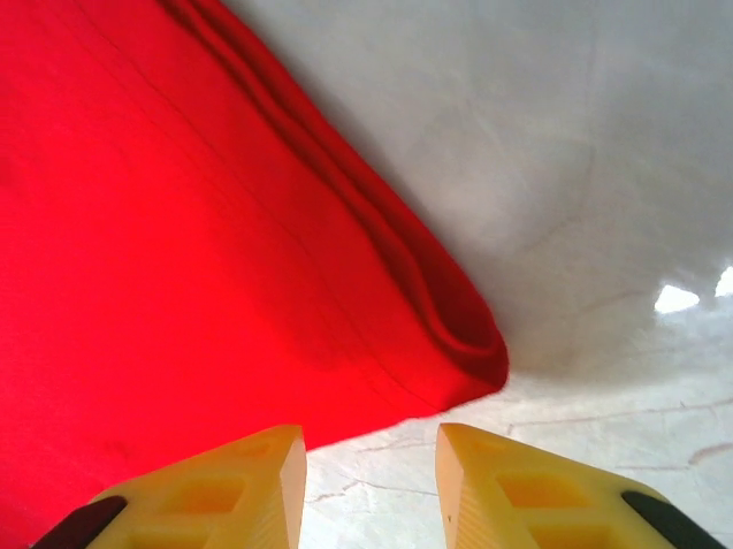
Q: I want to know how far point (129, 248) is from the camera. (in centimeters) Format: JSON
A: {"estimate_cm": 11.3}
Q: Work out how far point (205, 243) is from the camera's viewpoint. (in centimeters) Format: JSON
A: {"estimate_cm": 10.2}
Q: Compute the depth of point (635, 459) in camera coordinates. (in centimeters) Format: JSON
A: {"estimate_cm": 9.5}
